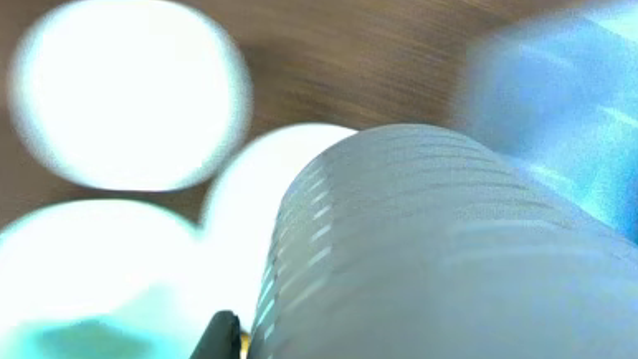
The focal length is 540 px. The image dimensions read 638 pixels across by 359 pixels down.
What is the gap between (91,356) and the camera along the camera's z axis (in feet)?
0.977

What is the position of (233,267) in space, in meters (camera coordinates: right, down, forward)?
(-0.051, 0.052, 0.318)

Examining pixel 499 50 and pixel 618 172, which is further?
pixel 618 172

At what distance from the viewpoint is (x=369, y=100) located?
33.6cm

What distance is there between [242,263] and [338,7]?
6.45 inches

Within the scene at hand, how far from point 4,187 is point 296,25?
0.187m

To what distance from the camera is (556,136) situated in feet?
1.259

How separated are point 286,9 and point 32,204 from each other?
0.181m

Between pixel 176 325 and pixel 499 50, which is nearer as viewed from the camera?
pixel 176 325

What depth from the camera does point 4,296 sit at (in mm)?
263

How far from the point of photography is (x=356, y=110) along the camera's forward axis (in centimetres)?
33.4

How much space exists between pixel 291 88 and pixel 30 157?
0.152 meters

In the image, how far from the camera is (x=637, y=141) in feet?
1.223

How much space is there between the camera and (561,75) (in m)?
0.379

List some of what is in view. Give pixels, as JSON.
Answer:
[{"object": "grey ribbed cup", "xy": [471, 296]}]

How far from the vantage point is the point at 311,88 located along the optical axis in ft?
1.058

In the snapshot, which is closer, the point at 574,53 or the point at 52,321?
the point at 52,321

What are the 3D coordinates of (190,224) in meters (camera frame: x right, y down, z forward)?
(-0.075, 0.026, 0.308)
